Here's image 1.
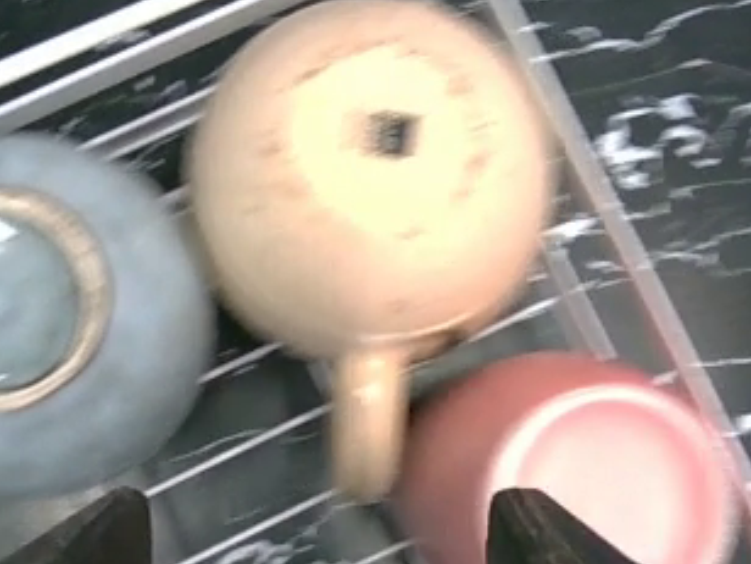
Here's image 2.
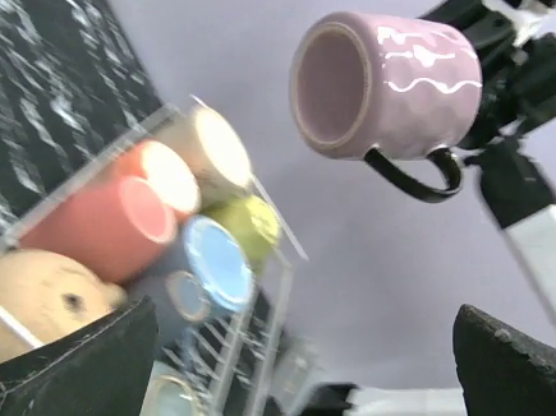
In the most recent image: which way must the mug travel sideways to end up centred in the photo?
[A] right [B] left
[B]
